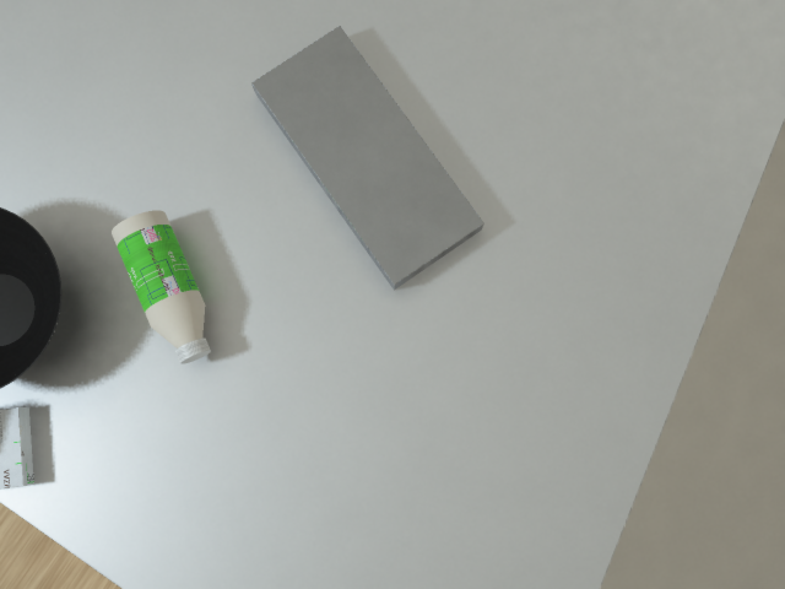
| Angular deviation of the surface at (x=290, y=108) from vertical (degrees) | 90 deg |
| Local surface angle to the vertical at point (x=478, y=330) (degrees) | 90 deg |
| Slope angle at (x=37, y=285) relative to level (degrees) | 48 deg |
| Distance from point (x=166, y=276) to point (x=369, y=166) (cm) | 22.0 cm |
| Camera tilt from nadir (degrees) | 9 deg |
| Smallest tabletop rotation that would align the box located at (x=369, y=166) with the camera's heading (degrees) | 35 deg |
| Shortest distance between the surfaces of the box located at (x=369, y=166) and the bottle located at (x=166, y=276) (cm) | 14.1 cm |
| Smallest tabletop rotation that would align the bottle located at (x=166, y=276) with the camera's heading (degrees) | 25 deg |
